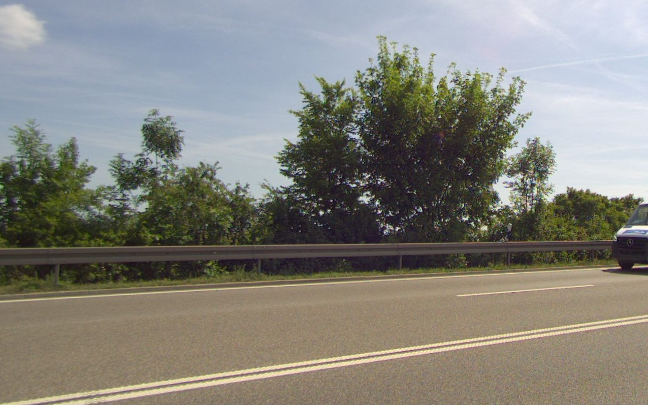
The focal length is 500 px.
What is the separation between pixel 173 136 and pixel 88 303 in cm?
629

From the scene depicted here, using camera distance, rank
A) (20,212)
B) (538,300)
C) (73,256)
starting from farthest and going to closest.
(20,212) → (73,256) → (538,300)

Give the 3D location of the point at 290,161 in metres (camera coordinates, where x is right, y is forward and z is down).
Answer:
(-1.14, 18.30, -1.41)

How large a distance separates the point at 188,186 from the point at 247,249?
3.54 meters

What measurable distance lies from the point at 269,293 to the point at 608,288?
7.03 meters

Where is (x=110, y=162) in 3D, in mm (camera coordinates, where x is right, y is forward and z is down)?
(-5473, 13920, -992)

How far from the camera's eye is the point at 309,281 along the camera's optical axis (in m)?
11.5

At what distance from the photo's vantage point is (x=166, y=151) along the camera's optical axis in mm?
14064

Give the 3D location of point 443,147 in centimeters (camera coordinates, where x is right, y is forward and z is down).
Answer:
(426, 1740, -187)

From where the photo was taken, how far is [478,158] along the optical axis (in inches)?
699

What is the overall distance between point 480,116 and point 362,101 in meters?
4.36

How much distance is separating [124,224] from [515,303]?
988 centimetres

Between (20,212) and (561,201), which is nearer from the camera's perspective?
(20,212)

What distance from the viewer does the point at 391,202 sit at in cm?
1659

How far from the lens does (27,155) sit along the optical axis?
45.3 feet

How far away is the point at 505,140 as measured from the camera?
56.4 feet

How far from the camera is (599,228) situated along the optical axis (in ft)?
67.2

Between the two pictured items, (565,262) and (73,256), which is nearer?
(73,256)

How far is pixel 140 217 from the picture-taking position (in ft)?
44.5

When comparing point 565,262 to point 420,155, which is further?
point 420,155

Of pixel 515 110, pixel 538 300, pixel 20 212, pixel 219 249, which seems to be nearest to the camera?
pixel 538 300

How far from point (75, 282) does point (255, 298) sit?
18.4 feet

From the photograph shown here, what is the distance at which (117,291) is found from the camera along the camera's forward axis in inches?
403
